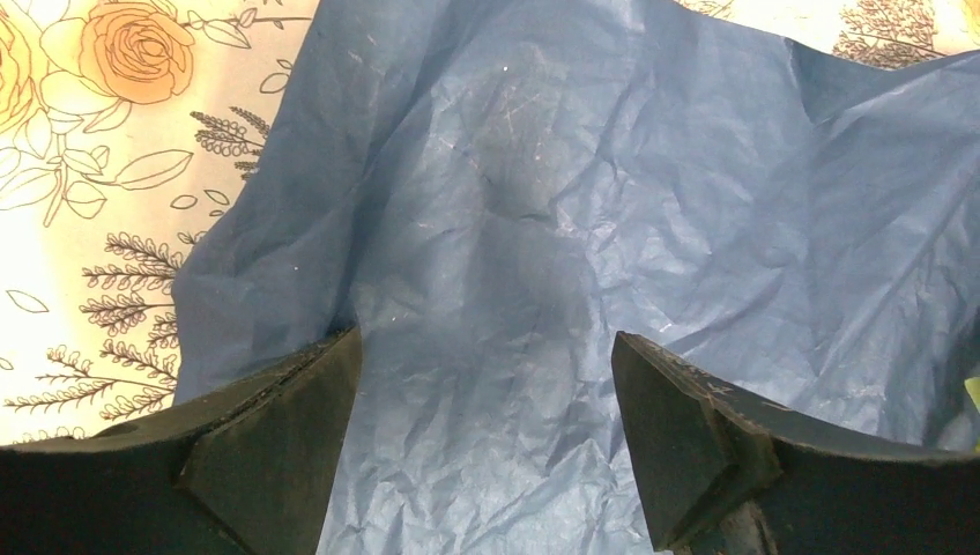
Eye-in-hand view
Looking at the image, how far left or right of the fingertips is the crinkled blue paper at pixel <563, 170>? 1.0 inches to the right to line up with the crinkled blue paper at pixel <563, 170>.
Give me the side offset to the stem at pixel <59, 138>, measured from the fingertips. Approximately 4.3 inches to the left.
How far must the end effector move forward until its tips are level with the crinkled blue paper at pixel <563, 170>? Something like 2.0 inches.
